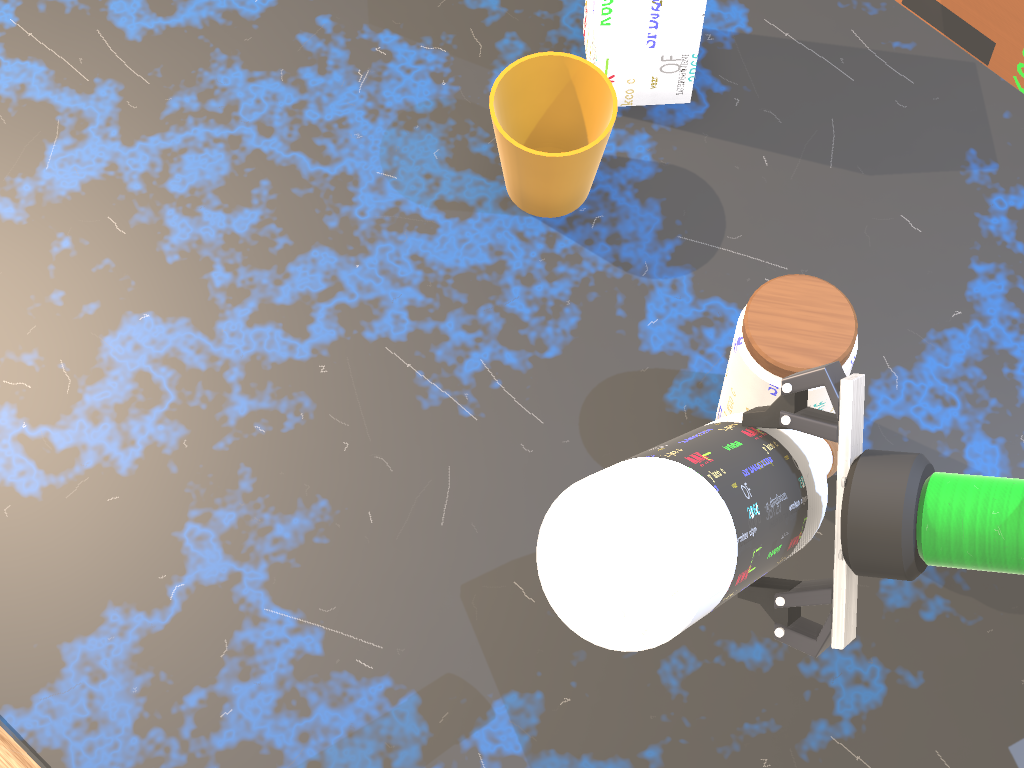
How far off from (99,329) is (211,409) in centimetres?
10.1

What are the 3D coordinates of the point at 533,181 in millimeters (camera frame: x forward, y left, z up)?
(1481, -15, 139)

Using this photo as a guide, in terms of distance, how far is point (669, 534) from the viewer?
0.88 meters

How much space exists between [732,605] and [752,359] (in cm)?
16.9

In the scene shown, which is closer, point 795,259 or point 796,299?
point 796,299

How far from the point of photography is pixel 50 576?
139.1cm

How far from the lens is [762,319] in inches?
52.28

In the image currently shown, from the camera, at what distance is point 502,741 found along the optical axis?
1.35m

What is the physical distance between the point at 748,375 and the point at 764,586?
1.112 ft

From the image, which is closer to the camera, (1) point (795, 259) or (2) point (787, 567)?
(2) point (787, 567)

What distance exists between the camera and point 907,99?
1588 mm

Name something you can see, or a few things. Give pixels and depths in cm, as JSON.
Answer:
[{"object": "bottle", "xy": [680, 529], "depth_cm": 88.1}]

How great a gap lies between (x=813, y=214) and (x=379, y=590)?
0.42m

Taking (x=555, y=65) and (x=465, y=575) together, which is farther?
(x=555, y=65)

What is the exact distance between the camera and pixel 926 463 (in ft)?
3.25

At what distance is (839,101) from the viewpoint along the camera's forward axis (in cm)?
158.6

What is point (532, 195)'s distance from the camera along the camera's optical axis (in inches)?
59.16

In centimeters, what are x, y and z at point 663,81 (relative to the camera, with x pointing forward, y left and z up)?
(155.5, -10.9, 21.8)
